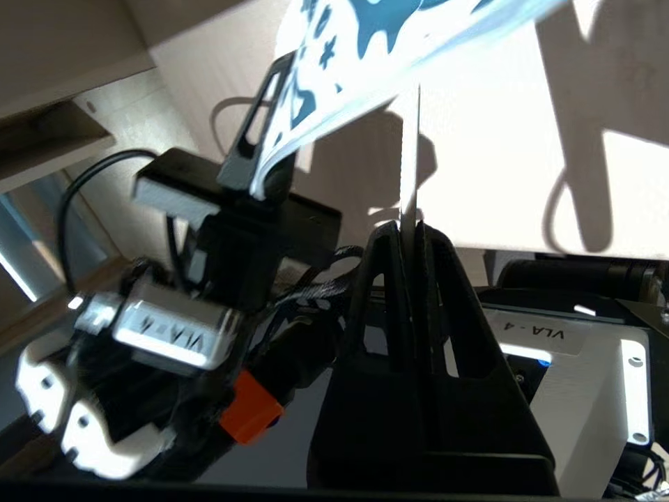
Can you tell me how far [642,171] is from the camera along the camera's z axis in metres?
0.207

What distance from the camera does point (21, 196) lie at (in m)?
2.826

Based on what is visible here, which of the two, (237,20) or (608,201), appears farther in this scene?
(237,20)

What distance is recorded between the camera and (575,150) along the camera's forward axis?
22.3 centimetres

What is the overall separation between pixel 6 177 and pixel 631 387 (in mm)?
2606

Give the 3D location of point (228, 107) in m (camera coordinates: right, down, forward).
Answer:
(-0.090, -0.124, 0.397)

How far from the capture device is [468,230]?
30.0 cm

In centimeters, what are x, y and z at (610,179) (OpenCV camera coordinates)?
(14.2, -3.7, 21.9)

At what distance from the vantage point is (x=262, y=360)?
606mm

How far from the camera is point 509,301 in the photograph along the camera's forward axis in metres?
0.470

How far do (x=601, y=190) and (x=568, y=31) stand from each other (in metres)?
0.082

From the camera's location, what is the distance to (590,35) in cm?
19.0

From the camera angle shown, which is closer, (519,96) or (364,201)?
(519,96)

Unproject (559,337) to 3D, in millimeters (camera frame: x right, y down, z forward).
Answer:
(212, 81, 405)

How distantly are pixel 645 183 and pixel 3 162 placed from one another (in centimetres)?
286.8

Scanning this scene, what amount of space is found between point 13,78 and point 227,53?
0.160 metres

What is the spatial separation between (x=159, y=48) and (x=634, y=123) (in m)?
0.384

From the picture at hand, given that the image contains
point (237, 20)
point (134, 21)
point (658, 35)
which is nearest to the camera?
point (658, 35)

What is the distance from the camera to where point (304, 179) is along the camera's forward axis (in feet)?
1.258

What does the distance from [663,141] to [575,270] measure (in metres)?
0.348

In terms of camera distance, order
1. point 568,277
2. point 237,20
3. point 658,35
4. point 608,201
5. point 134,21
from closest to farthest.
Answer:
point 658,35 < point 608,201 < point 237,20 < point 134,21 < point 568,277

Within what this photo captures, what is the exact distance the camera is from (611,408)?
0.368 meters

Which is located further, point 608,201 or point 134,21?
point 134,21
